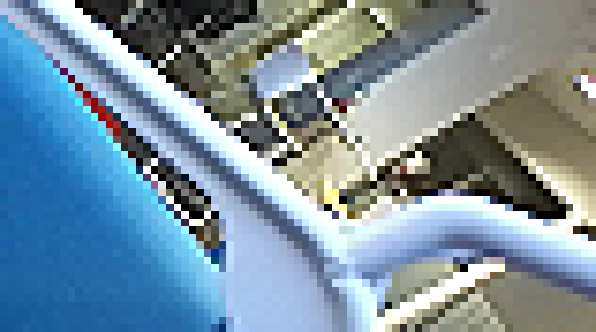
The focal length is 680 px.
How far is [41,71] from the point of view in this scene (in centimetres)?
89.6

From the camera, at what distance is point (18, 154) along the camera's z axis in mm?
907

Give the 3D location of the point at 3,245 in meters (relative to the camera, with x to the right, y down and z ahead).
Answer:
(-0.430, 0.118, 0.946)

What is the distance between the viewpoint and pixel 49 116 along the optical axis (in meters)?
0.91

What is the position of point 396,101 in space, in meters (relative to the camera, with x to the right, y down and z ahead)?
(0.569, -0.390, 4.181)

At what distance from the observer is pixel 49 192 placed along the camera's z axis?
3.068 feet

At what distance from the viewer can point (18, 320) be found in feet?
3.25

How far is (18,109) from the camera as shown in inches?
34.97

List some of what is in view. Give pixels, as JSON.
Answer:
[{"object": "hanger", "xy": [290, 252]}]

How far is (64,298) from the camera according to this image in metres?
0.99

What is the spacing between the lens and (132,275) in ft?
3.32

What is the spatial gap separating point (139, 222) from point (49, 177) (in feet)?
0.51

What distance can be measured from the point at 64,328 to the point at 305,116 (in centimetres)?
272.8
